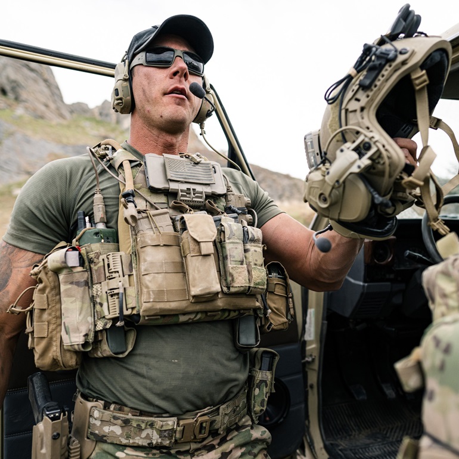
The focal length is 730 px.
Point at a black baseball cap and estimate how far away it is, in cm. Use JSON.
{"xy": [179, 29], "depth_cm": 151.2}
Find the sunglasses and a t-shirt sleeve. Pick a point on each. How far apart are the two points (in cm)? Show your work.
Sunglasses: at (169, 59), depth: about 148.7 cm
T-shirt sleeve: at (45, 207), depth: about 133.9 cm
Gap in the image plane: about 37.6 cm
Depth gap = 148.7 - 133.9 = 14.8 cm
Total distance = sqrt(gap in the image plane^2 + depth gap^2) = sqrt(37.6^2 + 14.8^2) = 40.4 cm
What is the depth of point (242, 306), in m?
1.336
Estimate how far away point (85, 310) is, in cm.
126.9
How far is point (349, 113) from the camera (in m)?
1.132
